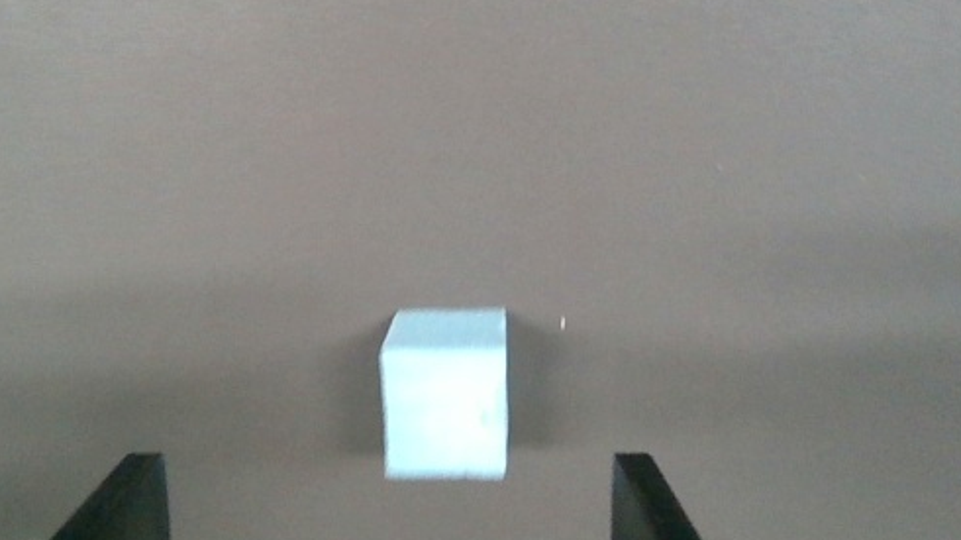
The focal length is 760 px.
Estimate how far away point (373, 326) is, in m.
0.399
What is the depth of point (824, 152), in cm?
36.9
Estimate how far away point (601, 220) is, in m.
0.382
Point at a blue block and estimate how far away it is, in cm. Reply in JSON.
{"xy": [448, 391], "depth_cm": 33.8}
